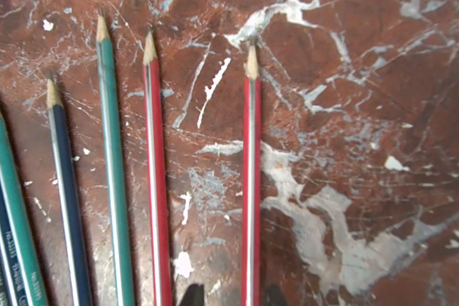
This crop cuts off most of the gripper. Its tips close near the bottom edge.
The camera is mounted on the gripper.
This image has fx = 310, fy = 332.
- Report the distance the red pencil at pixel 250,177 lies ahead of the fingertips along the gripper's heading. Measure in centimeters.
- 4.3 cm or so.
